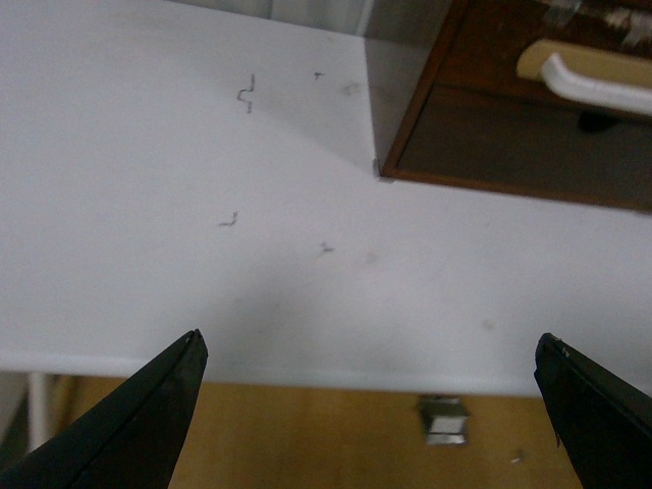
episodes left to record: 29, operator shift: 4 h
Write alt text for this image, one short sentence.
A wrist camera view of a white tabletop with a few dark marks on it and a brown wooden item at the back right.
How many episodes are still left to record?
29 episodes
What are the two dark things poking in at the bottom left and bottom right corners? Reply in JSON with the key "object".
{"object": "gripper fingers"}
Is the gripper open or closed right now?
Open
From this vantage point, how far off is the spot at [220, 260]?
32.3 centimetres
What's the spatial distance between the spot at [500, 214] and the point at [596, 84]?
15.3 centimetres
